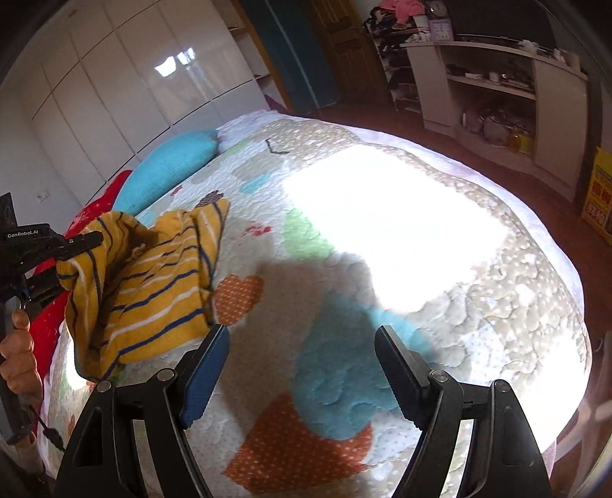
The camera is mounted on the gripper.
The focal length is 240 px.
Quick one: depth of the spot at (295, 123) in inches? 18.3in
How far is the spot at (110, 234) from where the picture was taken in inches? 7.9in
Given the spot at (286, 458) and the spot at (335, 71), return the one farther from the camera. the spot at (335, 71)
Given 10in, is the spot at (176, 336) nearer the camera than that? yep
In terms of distance to the camera, which is greater: the spot at (364, 140) or the spot at (349, 189)? the spot at (364, 140)
Roughly how far is the spot at (335, 71) from the spot at (295, 123) in the actual scene in inches? 111.0in
